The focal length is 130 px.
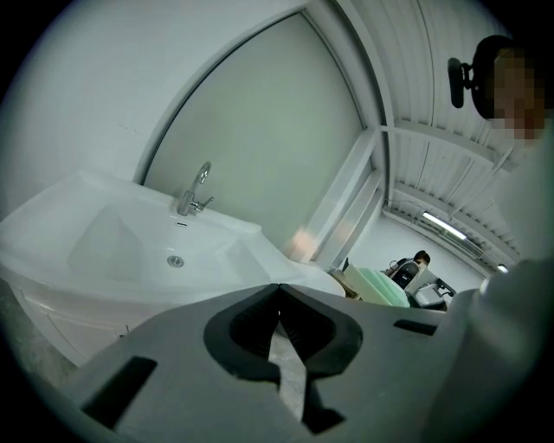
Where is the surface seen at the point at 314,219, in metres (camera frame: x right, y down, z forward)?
(0.442, -0.024, 1.495)

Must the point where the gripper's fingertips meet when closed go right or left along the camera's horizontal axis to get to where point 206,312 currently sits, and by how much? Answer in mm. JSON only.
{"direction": "left", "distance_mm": 47}

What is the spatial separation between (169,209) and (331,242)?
7.465 ft

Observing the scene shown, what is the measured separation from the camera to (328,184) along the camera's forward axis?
4.603 feet

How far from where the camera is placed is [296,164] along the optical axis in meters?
1.021

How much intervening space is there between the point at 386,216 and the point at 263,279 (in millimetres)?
4261

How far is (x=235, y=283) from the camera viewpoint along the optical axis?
1.687 feet

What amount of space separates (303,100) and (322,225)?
1.224m

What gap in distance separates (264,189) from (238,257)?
21.34 inches

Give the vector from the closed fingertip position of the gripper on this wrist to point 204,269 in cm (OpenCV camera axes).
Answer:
(-31.6, 15.2, 38.7)

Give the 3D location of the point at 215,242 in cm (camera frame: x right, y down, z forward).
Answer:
(-30.3, 10.6, 61.0)

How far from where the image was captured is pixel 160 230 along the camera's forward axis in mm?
418

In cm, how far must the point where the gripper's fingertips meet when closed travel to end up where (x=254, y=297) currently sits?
3.7

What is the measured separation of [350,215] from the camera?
2114mm

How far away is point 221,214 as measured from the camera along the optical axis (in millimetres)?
697

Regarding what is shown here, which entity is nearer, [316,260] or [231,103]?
[231,103]

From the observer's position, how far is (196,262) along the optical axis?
0.504 meters

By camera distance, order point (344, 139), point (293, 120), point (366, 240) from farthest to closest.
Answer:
point (366, 240), point (344, 139), point (293, 120)

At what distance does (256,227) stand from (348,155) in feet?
4.703

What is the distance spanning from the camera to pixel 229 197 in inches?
32.34

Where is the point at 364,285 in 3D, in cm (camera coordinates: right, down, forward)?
(10.5, 7.7, 13.0)

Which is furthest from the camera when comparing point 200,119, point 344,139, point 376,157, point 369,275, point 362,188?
point 362,188

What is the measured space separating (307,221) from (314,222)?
0.091 meters

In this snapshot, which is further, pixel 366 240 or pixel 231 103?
pixel 366 240

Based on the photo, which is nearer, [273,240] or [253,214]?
[253,214]

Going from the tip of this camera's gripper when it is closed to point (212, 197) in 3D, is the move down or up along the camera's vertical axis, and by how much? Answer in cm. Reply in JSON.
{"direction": "up", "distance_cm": 16.0}

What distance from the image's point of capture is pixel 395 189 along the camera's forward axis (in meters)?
2.248
